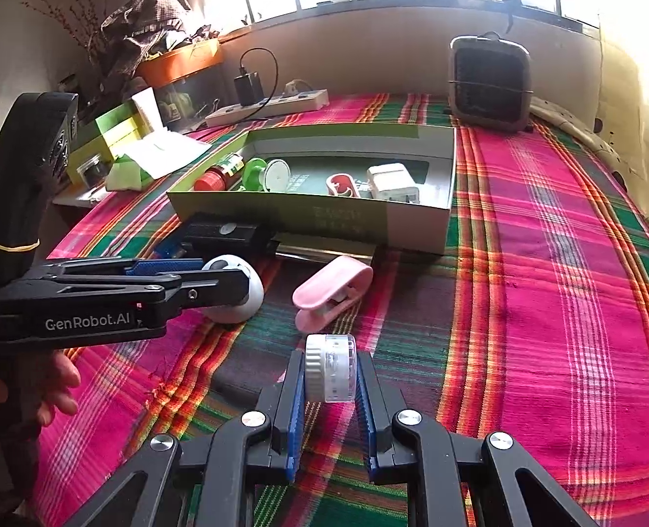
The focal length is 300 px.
Query: Quick one: depth of the point at (228, 316)?
1) 0.077 metres 2) 0.167 metres 3) 0.035 metres
Result: 2) 0.167 metres
Query: Calculate the distance from the white ribbed cap at pixel (331, 367) to the point at (228, 316).
1) 0.041 metres 2) 0.125 metres 3) 0.086 metres 4) 0.059 metres
Result: 3) 0.086 metres
Query: What depth does the camera see the point at (166, 73) at?
1) 0.267 metres 2) 0.542 metres
Result: 2) 0.542 metres
Query: Does the white ribbed cap at pixel (331, 367) appear deeper in the image than the point at (271, 356)?
1) Yes 2) No
Result: 2) No
